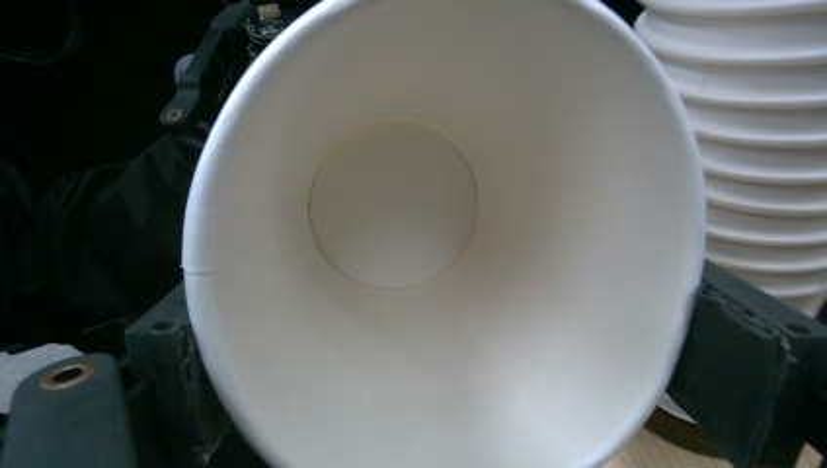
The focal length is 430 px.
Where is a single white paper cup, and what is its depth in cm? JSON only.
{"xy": [391, 205], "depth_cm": 12.0}
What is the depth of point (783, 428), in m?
0.060
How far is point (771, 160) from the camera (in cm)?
12.2
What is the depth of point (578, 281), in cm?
8.9
